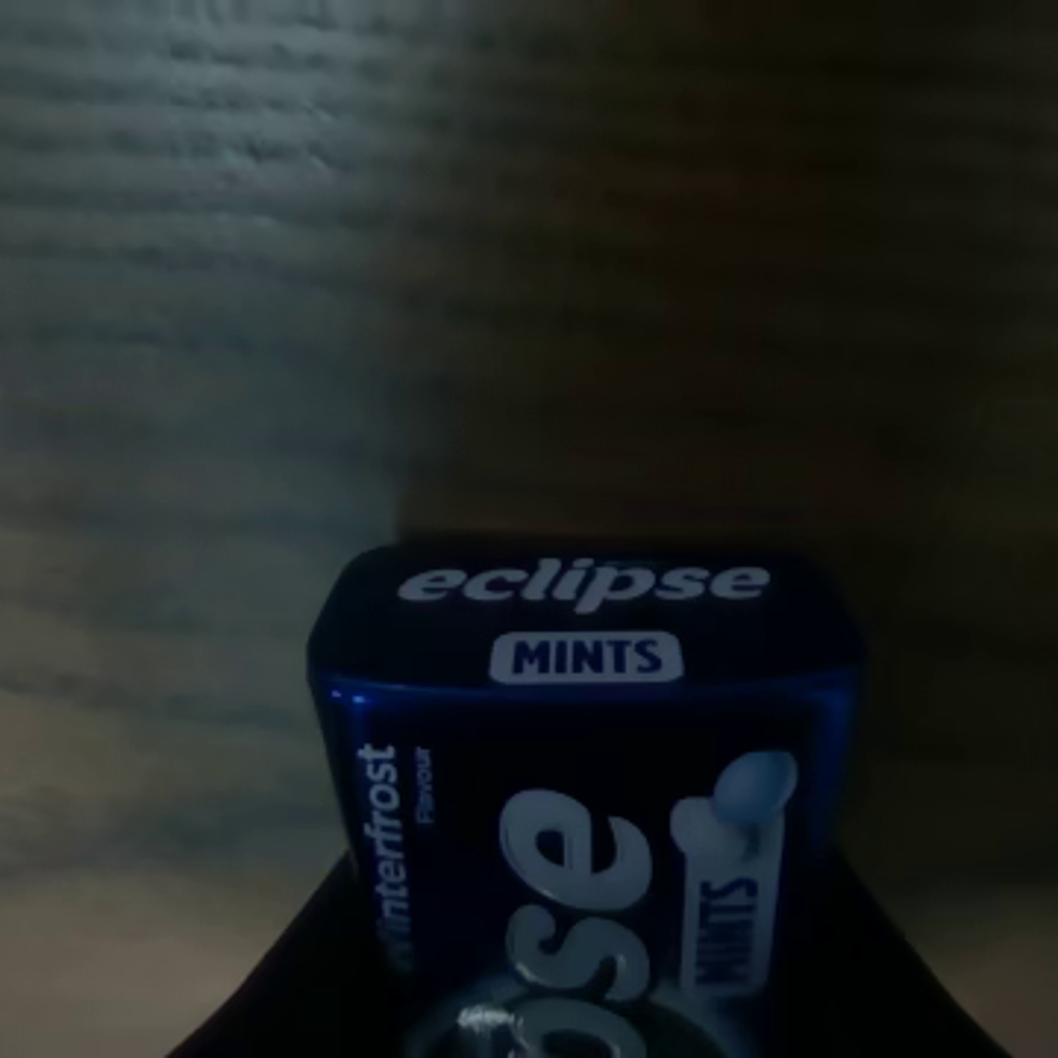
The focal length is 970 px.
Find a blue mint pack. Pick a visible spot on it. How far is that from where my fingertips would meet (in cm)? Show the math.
Where the fingertips would meet: at (620, 834), depth ≈ 9.9 cm
Blue mint pack: at (586, 700), depth ≈ 6.6 cm
Forward = object depth - fingertip depth = 6.6 - 9.9 = -3.3 cm
Right of the fingertips ≈ -0.2 cm
Down from the fingertips ≈ -1.9 cm
Straight-line distance = √(forward² + right² + down²) = √((-3.3)² + (-0.2)² + (-1.9)²) = 3.8 cm
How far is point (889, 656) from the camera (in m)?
0.090
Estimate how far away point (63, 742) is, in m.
0.097
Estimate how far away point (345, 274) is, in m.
0.076
